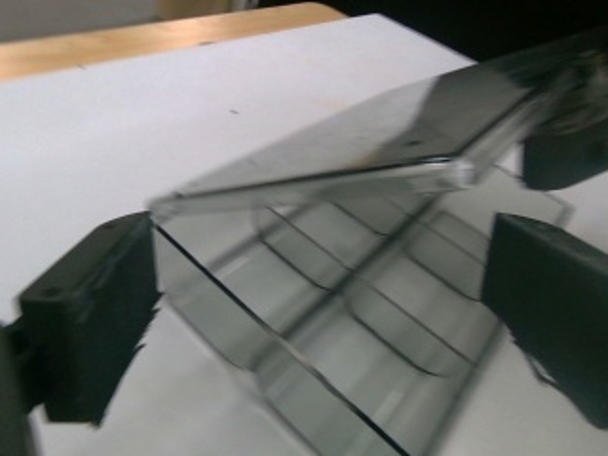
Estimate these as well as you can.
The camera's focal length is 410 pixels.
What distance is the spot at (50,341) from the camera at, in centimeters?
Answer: 6.2 centimeters
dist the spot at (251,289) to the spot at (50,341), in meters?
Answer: 0.140 meters
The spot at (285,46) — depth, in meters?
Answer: 0.415 meters
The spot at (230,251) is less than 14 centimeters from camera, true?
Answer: no
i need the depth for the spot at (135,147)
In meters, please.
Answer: 0.255 meters
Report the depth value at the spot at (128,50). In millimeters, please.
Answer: 385 millimeters
